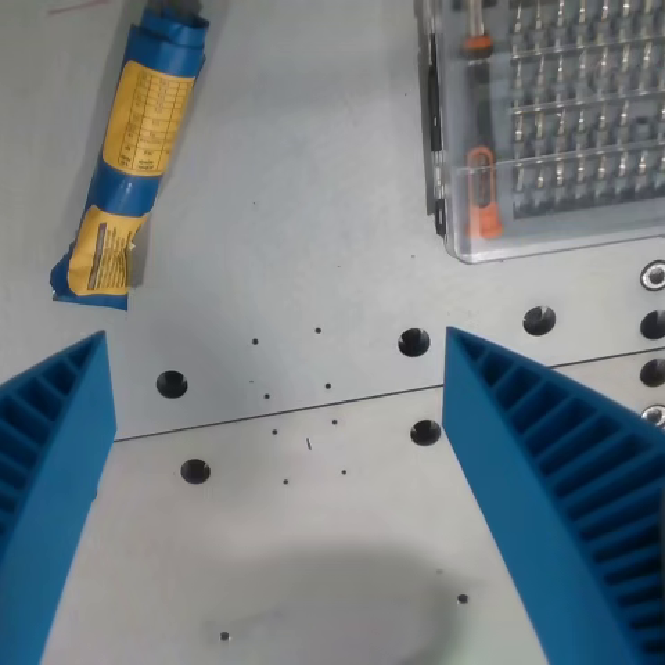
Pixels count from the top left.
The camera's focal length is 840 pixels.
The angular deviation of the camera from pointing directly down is 26°.
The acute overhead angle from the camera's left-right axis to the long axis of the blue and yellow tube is 68°.
